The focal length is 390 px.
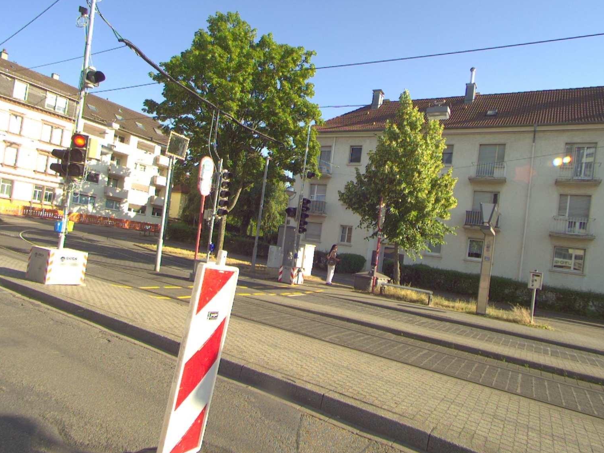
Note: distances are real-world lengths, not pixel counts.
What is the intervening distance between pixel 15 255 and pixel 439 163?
14825mm

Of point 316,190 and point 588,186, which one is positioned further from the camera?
point 316,190

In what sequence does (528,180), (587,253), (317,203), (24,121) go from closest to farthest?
(587,253), (528,180), (317,203), (24,121)

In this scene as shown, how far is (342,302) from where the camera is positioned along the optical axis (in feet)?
41.2

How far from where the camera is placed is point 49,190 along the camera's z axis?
45.5m

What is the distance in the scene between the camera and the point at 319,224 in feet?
99.7

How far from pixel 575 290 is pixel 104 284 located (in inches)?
923

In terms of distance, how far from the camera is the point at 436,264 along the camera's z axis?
25540mm

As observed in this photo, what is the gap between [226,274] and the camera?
15741 millimetres

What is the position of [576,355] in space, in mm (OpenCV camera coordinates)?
(6275, 2841, 8852)

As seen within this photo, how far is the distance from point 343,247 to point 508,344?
20.0 m

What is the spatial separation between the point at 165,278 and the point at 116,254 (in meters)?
6.61

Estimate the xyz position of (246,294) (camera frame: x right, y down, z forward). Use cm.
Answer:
(-153, 181, 1097)

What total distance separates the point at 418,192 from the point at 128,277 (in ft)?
31.8

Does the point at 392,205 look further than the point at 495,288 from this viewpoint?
No

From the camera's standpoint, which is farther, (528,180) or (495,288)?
(528,180)

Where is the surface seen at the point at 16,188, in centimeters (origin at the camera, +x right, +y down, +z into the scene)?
(-3031, -391, 4251)

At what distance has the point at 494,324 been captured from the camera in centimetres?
1118

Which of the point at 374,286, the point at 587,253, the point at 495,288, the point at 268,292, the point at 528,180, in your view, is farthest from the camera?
the point at 528,180

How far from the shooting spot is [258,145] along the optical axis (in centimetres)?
2033

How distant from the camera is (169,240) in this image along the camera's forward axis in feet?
107

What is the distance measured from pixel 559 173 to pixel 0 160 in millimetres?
49518

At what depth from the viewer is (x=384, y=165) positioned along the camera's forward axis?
49.7ft
